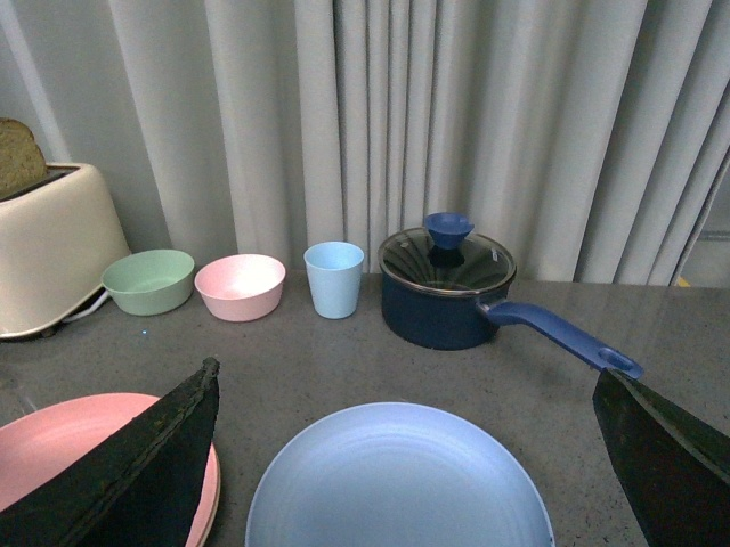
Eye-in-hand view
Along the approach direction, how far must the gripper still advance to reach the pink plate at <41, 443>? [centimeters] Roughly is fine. 19 cm ahead.
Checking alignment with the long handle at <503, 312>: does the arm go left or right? Right!
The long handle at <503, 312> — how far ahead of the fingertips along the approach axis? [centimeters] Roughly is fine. 32 cm more.
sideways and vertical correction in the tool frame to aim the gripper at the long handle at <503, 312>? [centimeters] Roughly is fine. Shift 13 cm right and 20 cm down.
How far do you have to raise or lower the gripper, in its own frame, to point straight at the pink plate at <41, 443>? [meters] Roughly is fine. It's 0.25 m down in the gripper's frame.
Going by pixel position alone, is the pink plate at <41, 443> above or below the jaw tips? In the image, the pink plate at <41, 443> is below the jaw tips.
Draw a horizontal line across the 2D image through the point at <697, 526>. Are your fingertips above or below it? The fingertips appear above the point at <697, 526> in the 2D image.
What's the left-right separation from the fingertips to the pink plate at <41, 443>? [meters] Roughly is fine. Just about 0.29 m left.
